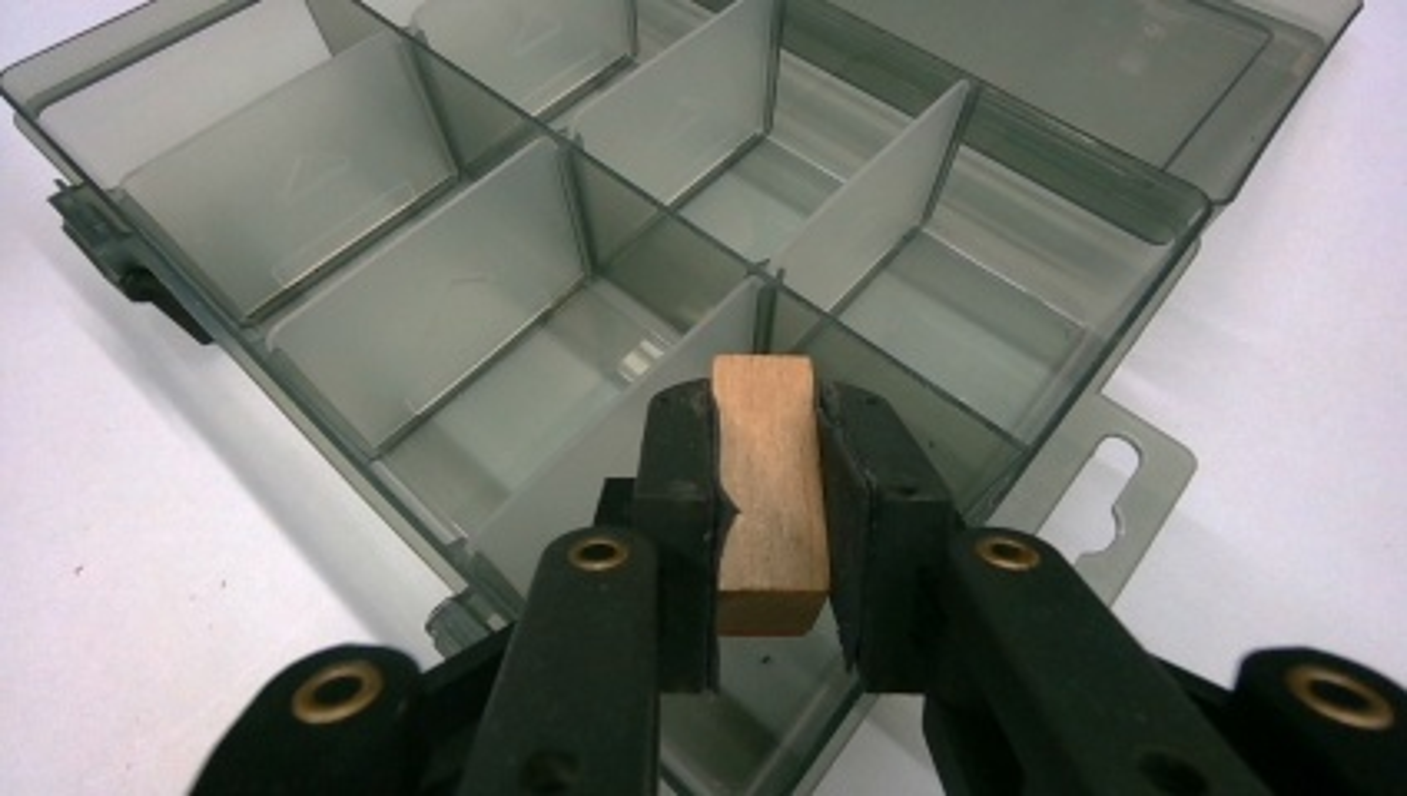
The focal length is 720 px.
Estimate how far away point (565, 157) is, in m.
0.13
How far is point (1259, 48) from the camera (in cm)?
20.1
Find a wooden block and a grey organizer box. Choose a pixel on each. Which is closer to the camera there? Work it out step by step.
Wooden block: at (774, 568), depth ≈ 8.0 cm
Grey organizer box: at (482, 207), depth ≈ 12.7 cm
Comparison: 8.0 < 12.7
Closer to the camera: wooden block
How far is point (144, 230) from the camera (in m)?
0.12
